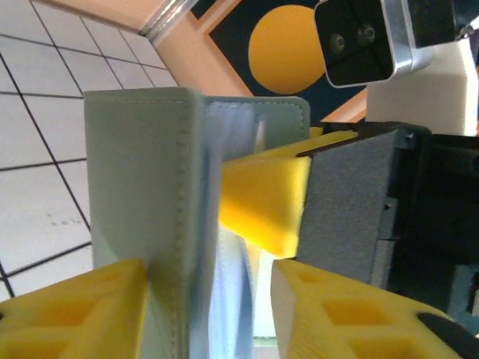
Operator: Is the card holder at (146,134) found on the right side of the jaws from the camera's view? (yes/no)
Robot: no
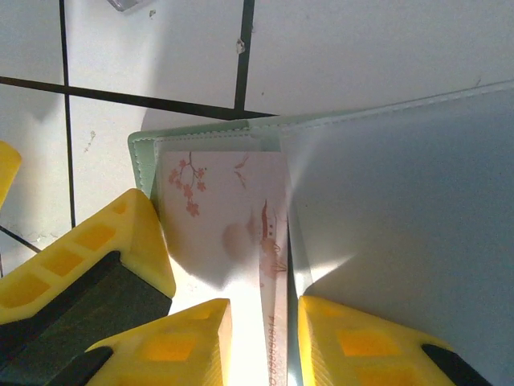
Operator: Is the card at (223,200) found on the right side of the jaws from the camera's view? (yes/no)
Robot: no
